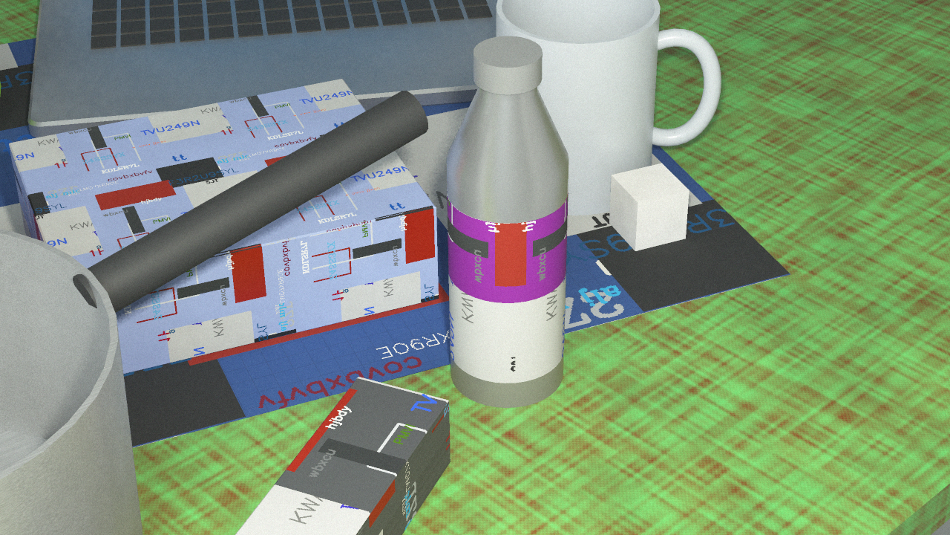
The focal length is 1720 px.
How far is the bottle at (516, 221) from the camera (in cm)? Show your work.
True size ≈ 5.4 cm
Edges: (447, 221), (567, 221)
Apparent size = 567 - 447 = 120 px
Distance = focal length * true size / apparent size = 1720 * 5.4 / 120 = 77.4 cm
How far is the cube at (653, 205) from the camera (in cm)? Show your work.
True size ≈ 4.6 cm
Edges: (609, 216), (688, 197)
Apparent size = sqrt((688 - 609)^2 + (216 - 197)^2) = 81 px
Distance = focal length * true size / apparent size = 1720 * 4.6 / 81 = 97.7 cm
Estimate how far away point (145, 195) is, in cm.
87.6
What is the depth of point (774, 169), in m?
1.004
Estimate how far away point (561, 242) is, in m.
0.787
